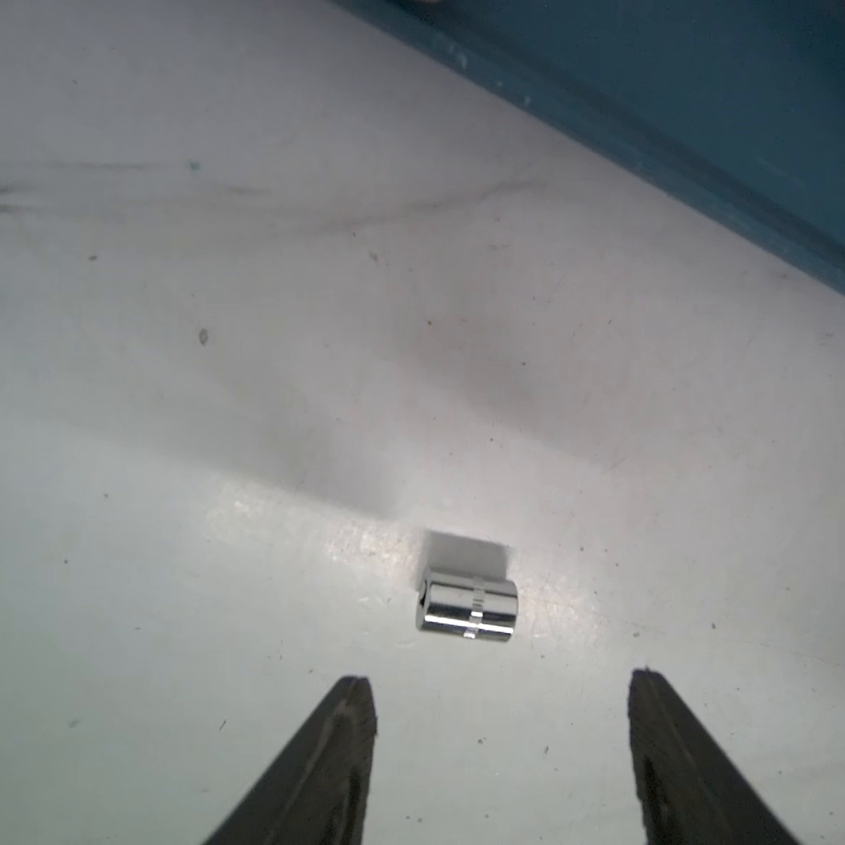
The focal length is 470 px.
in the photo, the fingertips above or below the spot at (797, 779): above
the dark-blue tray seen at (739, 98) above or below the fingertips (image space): above
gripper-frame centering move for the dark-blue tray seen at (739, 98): 5.7 cm to the right, then 10.1 cm up
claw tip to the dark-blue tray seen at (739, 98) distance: 13.1 cm
